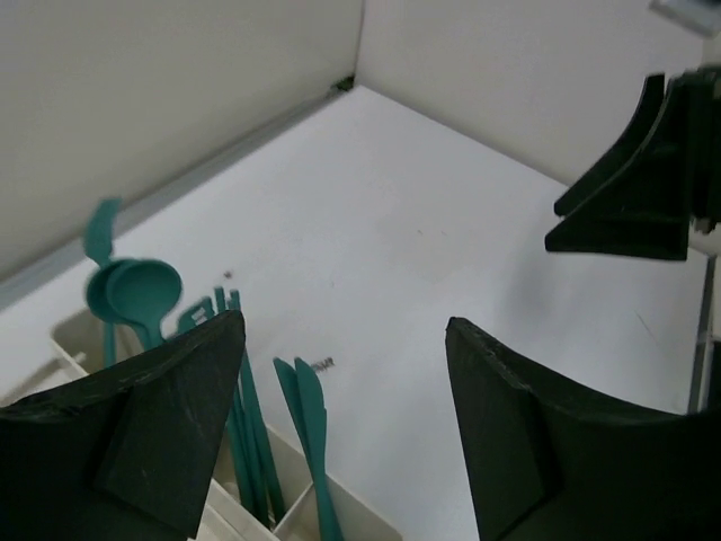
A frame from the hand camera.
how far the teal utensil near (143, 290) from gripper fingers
6.7 inches.

